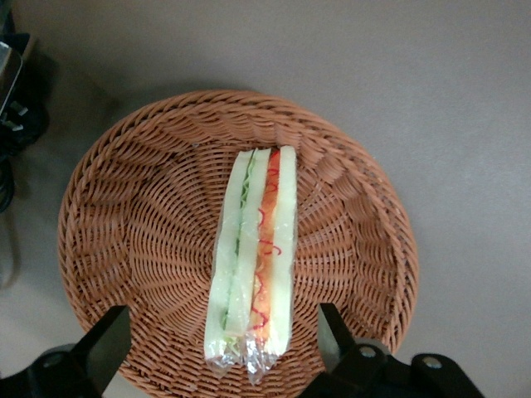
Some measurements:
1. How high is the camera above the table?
About 278 millimetres.
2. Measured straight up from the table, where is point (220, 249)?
About 87 millimetres.
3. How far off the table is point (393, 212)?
About 55 millimetres.
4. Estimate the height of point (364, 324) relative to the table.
About 34 millimetres.
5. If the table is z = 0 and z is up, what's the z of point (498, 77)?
About 0 millimetres.
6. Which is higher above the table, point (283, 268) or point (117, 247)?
Point (283, 268).
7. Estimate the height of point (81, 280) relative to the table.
About 47 millimetres.
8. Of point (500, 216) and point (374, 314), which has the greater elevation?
Point (374, 314).
